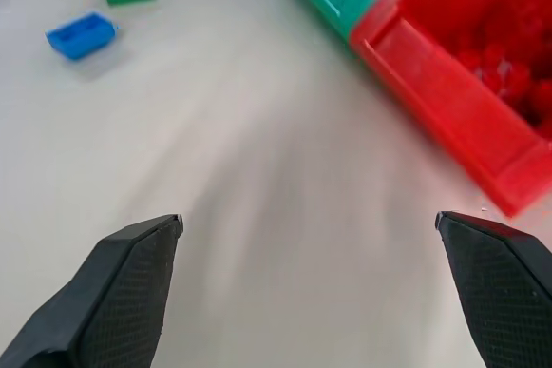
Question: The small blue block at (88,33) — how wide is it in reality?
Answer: 1.9 centimetres

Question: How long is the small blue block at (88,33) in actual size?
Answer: 3.4 centimetres

